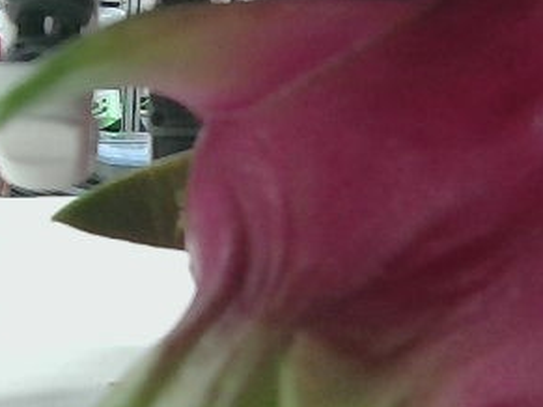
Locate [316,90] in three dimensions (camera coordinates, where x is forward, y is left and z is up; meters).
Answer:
(0.093, -0.005, 0.012)

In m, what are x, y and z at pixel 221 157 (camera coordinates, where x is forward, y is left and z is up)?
(0.095, 0.006, 0.005)

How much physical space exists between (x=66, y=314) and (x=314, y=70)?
0.200m

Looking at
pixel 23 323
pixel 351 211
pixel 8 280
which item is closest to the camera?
pixel 351 211

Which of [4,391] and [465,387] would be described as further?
[4,391]

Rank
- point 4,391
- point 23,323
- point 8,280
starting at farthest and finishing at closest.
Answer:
1. point 8,280
2. point 23,323
3. point 4,391

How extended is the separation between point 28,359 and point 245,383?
0.154m

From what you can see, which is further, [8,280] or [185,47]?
[8,280]

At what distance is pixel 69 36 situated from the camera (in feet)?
0.390

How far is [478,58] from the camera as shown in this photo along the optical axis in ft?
0.297

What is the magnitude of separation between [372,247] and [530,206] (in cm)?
1.6

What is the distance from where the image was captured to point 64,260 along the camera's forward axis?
35.1cm

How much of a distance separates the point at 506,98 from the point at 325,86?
18 millimetres

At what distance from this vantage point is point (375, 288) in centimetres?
9.1

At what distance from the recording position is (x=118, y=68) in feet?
0.324

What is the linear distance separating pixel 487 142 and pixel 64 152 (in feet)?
0.192

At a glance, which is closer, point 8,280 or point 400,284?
point 400,284

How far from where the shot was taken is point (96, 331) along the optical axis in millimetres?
258

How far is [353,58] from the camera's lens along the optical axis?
0.307 ft

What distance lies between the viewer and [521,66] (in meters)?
0.089

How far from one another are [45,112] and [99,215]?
0.147 ft

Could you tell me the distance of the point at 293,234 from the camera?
9.1 centimetres

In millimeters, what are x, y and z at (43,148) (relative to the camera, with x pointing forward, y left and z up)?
(117, 31, 8)
